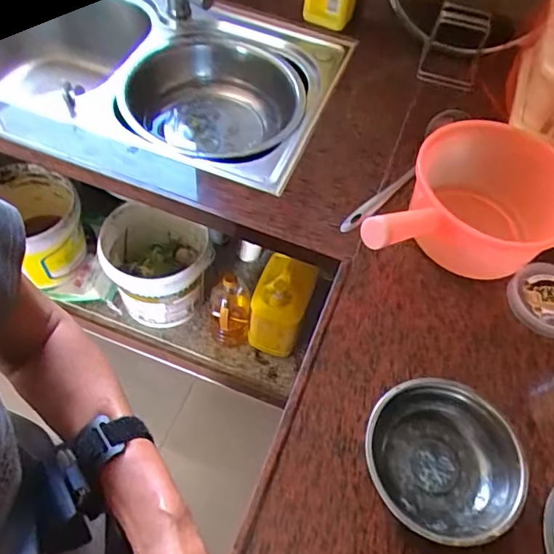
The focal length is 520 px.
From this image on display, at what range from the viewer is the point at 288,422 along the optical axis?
22.67 inches

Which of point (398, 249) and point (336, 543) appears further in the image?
point (398, 249)

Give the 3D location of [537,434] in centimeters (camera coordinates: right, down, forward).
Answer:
(30.3, 18.3, 60.2)

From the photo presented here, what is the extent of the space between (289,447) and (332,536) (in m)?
0.096

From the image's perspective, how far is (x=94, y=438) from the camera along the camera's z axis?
1.224 ft

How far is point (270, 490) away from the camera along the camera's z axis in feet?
1.788

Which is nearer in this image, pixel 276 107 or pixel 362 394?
pixel 362 394

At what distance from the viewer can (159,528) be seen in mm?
334

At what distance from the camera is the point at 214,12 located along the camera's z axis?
39.58 inches

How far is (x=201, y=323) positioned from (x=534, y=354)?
0.932m

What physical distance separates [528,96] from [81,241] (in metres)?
1.130

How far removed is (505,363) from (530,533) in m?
0.194

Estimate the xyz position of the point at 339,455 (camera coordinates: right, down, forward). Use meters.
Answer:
(0.069, 0.196, 0.569)

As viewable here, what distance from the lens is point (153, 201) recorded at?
74.7cm

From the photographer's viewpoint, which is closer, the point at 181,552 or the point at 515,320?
the point at 181,552

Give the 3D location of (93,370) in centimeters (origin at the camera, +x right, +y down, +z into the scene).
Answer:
(-14.3, 7.3, 40.2)

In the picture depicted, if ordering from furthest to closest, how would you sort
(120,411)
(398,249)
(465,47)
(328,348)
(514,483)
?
(465,47) → (398,249) → (328,348) → (514,483) → (120,411)

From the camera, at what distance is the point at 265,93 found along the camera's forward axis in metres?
1.012

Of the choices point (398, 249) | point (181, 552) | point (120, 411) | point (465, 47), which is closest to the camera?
point (181, 552)

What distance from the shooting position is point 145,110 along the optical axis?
91.7 cm

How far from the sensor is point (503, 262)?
0.655 meters

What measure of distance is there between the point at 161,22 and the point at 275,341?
0.787 metres

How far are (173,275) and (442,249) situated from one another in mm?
687
